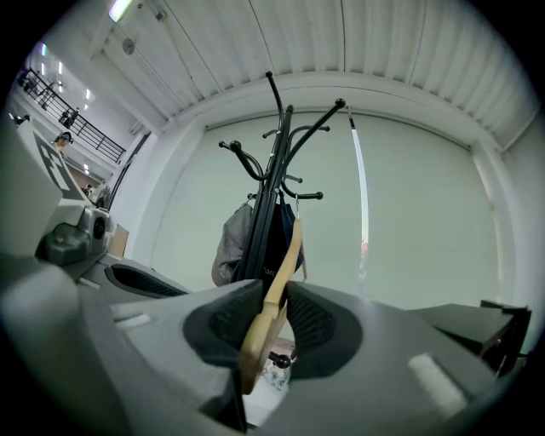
Find the distance between point x=374, y=129 and the coat stand seen at x=275, y=193. Round it. Write numbers in words.
=> One hundred twenty-four centimetres.
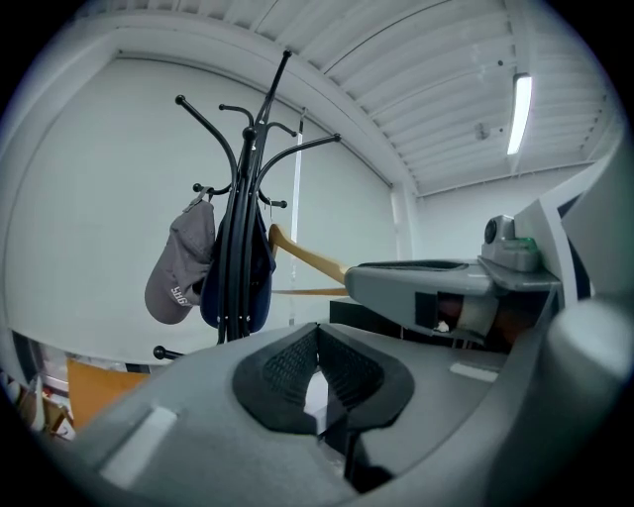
Find the distance between the stand seen at x=248, y=188 and point x=276, y=121. Round it. Write numbers in words.
=> One hundred six centimetres.
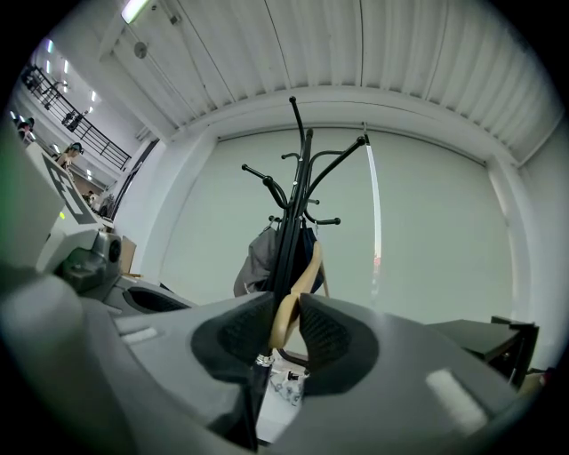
Find the distance between the stand seen at x=298, y=177 and point x=208, y=222. Round it. Write numbers in words.
=> Ninety-five centimetres.
